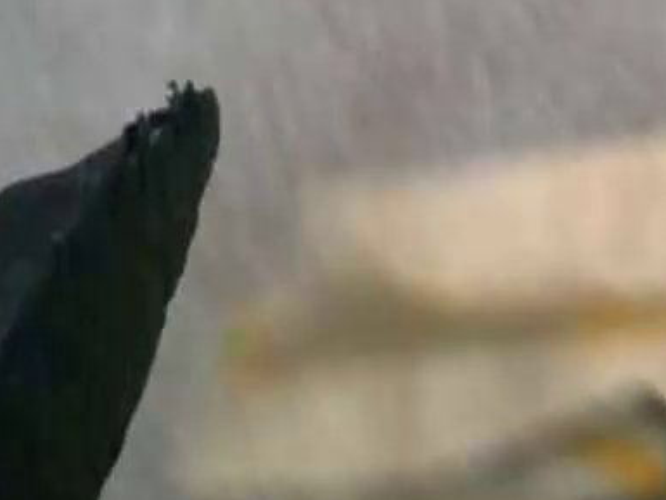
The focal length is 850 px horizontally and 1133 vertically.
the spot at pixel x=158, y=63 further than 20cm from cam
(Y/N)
Y.
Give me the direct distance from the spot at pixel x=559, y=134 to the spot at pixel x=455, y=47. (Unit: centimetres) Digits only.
5.8
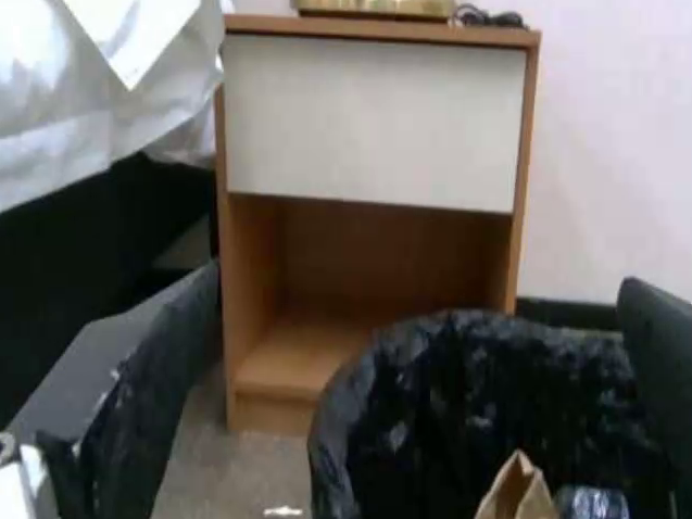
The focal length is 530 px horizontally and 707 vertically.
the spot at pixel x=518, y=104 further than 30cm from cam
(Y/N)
Y.
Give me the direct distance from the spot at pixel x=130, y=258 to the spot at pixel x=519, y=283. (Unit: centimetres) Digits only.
73.7
